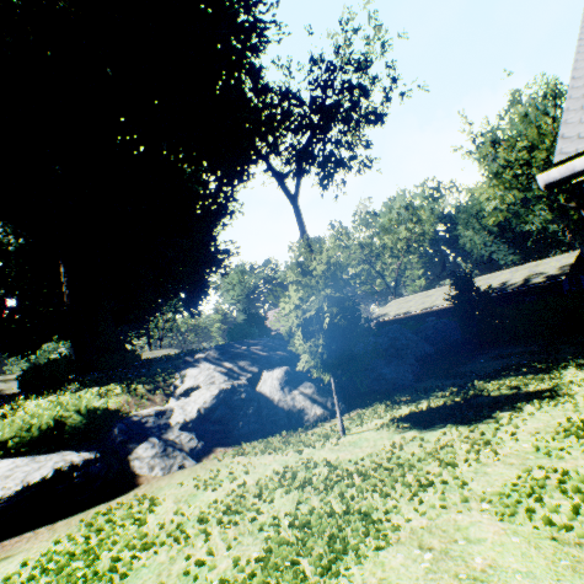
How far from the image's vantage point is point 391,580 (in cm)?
357

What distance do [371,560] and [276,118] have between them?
85.6 ft

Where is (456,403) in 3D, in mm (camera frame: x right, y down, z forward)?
(4513, 3055, 10292)

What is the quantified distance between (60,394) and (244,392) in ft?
23.4

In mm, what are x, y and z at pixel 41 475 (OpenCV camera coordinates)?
(-5125, 3797, 8554)

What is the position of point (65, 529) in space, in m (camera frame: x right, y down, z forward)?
(-4.04, 4.30, 7.43)

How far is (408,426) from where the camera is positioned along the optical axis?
918cm

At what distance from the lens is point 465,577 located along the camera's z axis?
333 cm

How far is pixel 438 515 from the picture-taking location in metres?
4.62

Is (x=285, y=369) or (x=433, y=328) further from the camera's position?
(x=433, y=328)

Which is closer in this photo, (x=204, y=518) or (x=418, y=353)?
(x=204, y=518)

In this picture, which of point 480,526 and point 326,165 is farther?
point 326,165

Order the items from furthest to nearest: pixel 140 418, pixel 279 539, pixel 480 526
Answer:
1. pixel 140 418
2. pixel 279 539
3. pixel 480 526

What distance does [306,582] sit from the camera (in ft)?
12.8

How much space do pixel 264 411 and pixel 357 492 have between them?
6.42 metres

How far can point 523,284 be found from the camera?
31628 millimetres

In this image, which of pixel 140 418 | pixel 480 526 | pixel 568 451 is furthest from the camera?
pixel 140 418

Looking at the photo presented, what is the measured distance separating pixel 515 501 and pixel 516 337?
22.9 m

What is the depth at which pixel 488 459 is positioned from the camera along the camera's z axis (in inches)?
237

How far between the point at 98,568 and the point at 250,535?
2065 mm

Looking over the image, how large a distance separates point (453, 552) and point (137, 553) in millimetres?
4196

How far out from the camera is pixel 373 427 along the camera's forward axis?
9843 mm

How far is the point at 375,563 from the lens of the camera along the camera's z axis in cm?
395
